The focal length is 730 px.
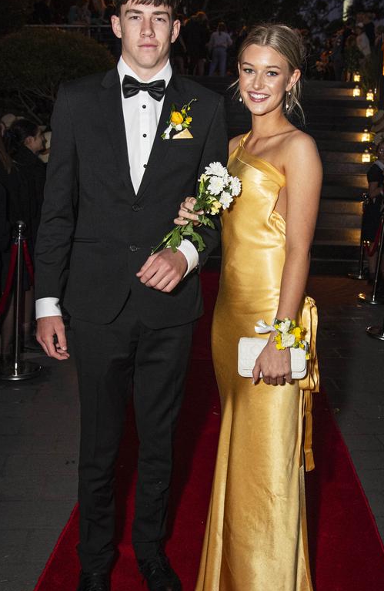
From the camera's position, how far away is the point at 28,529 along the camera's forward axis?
3.94 meters

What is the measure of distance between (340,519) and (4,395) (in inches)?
123

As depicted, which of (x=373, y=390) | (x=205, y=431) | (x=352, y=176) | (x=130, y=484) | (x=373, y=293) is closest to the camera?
(x=130, y=484)

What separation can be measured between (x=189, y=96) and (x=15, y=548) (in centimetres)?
242

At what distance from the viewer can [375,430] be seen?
548 cm

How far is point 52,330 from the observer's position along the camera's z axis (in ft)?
9.45

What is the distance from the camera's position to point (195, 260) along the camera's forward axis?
2831 millimetres

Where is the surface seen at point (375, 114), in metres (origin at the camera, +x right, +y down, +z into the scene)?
(4.09, -4.04, 16.35)

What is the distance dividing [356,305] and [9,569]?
22.7 ft

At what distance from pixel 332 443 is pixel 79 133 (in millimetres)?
3232

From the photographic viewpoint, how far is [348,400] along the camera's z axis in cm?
612

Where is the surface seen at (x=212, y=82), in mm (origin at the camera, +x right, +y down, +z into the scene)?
(541, -5501, 19082)

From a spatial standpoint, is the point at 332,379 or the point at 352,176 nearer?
the point at 332,379

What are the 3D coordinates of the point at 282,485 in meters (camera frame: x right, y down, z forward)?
(0.36, 0.76, 2.89)

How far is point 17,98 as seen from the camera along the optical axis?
1581 cm

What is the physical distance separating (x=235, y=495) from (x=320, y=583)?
85cm

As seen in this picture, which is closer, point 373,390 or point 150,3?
point 150,3

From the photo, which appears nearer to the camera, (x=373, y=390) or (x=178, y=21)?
(x=178, y=21)

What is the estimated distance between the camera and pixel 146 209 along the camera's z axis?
2.84 metres

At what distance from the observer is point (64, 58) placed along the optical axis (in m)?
14.5

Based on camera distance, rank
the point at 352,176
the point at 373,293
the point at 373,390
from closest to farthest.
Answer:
the point at 373,390 < the point at 373,293 < the point at 352,176

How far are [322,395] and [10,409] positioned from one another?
2.58m

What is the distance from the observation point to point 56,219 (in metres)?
2.84
